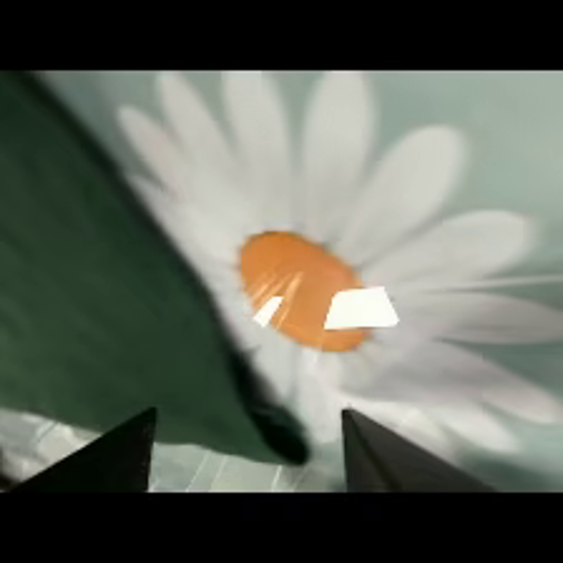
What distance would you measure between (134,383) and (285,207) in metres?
0.141

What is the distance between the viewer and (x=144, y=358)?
243mm

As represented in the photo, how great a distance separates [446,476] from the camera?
13.9 cm

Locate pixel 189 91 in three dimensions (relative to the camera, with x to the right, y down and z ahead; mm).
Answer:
(-13, -55, 142)

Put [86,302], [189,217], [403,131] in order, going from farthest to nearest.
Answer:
[86,302], [189,217], [403,131]

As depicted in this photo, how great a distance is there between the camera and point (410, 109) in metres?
0.116

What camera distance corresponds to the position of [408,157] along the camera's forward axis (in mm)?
123

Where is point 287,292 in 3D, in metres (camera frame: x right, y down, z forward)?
(0.013, -0.006, 0.174)

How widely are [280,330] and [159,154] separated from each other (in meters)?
0.067

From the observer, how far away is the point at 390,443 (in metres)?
0.161

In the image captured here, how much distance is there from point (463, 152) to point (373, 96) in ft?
0.071

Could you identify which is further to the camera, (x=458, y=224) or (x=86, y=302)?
(x=86, y=302)

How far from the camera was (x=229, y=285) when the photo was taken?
0.186 m

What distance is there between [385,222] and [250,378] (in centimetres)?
9.9

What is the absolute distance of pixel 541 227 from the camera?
0.118 metres

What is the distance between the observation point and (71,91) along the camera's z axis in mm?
165

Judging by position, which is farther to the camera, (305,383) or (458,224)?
(305,383)

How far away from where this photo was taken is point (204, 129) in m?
0.147

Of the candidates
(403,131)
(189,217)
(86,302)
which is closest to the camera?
(403,131)

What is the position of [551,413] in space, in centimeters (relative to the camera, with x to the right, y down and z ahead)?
(8.0, 2.6, 15.0)

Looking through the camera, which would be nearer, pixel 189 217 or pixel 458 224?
pixel 458 224

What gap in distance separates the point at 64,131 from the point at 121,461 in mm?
101

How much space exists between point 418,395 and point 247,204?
0.254ft
